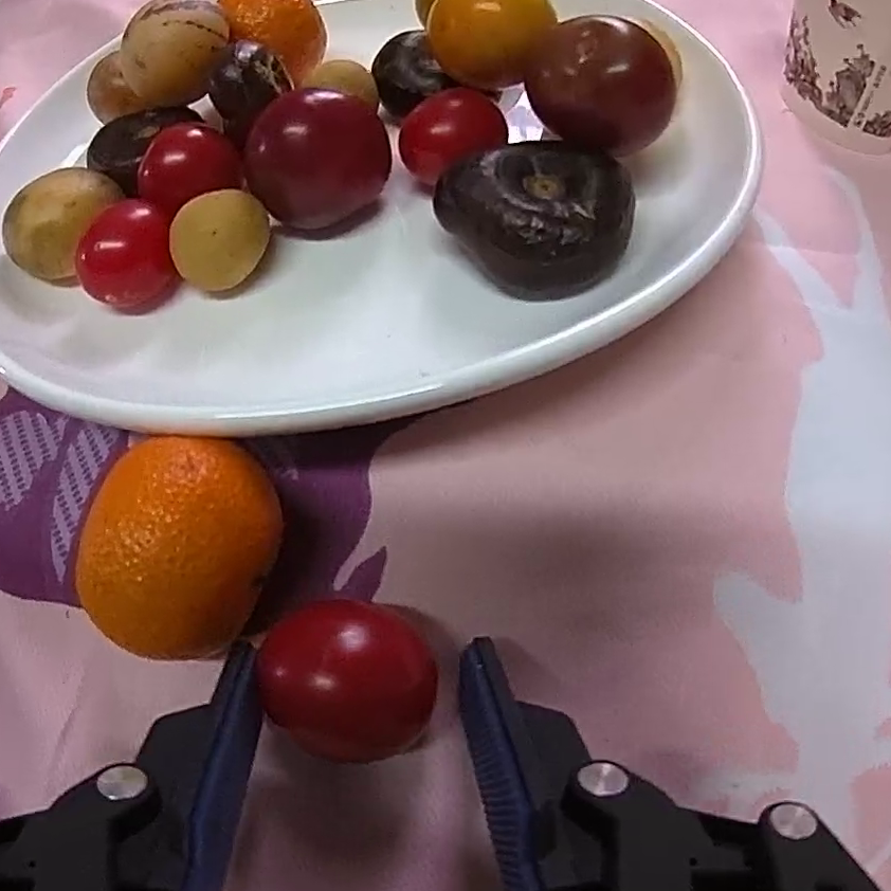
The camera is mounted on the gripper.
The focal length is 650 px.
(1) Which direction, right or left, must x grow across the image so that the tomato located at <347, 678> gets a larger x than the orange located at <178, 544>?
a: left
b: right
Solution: b
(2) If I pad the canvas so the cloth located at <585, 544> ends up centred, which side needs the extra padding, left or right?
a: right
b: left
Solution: a
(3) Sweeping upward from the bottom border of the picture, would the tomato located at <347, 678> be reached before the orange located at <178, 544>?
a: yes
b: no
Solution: a
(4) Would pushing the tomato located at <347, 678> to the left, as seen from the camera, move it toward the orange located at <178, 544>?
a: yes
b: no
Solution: a
